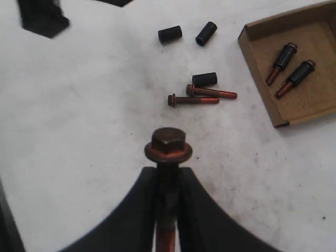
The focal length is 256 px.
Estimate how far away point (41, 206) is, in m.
0.342
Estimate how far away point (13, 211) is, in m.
0.340
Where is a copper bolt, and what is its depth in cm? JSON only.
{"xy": [168, 147], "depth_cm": 9.9}
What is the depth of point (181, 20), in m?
0.403
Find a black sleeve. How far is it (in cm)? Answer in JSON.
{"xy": [205, 79], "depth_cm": 36.7}
